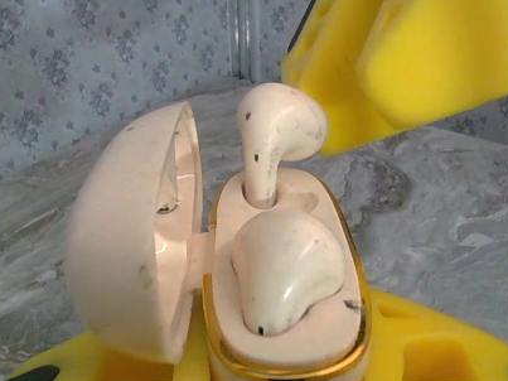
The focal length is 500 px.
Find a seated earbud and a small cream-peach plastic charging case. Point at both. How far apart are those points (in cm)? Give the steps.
Seated earbud: pixel (288, 256), depth: about 6.3 cm
Small cream-peach plastic charging case: pixel (141, 256), depth: about 5.9 cm
Gap across the image: about 1.8 cm
Depth gap = 6.3 - 5.9 = 0.4 cm
Straight-line distance = sqrt(gap across the image^2 + depth gap^2) = sqrt(1.8^2 + 0.4^2) = 1.8 cm
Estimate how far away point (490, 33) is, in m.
0.085
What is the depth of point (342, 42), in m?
0.120
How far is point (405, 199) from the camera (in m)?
0.548
